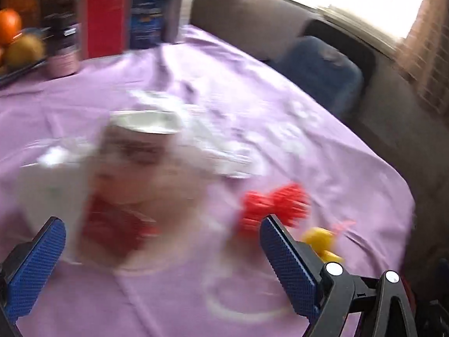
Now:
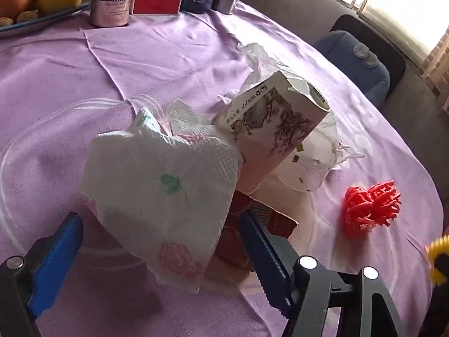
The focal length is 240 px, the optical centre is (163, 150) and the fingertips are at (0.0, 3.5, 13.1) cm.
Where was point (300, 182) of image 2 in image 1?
[185, 191]
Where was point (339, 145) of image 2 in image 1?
[212, 156]
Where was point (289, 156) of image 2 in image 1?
[160, 171]
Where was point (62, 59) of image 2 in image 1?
[22, 109]
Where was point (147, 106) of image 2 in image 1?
[65, 143]
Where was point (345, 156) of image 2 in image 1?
[228, 165]
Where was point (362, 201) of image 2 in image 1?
[254, 204]
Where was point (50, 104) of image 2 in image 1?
[11, 145]
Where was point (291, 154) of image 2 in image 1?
[160, 169]
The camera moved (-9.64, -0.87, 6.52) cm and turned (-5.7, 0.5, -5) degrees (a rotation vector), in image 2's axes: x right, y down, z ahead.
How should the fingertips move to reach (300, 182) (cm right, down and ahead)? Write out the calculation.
Same point in image 1: (185, 191)
Lens distortion: too large to triangulate
Depth by eye ~ 17.3 cm
Right of the camera ~ 11.4 cm
Down from the camera ~ 2.6 cm
From the fingertips = (right, down, depth) - fingertips = (11.4, 2.6, 17.3) - (0.0, 3.5, 13.1) = (11.4, -0.9, 4.2) cm
If I closed now, would that point be between the fingertips? no
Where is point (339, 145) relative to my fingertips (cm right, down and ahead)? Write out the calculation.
Same point in image 1: (212, 156)
Lens distortion: too large to triangulate
Depth by eye ~ 15.2 cm
Right of the camera ~ 14.0 cm
Down from the camera ~ -0.4 cm
From the fingertips = (right, down, depth) - fingertips = (14.0, -0.4, 15.2) - (0.0, 3.5, 13.1) = (14.0, -3.9, 2.1) cm
If I closed now, would that point be between the fingertips? no
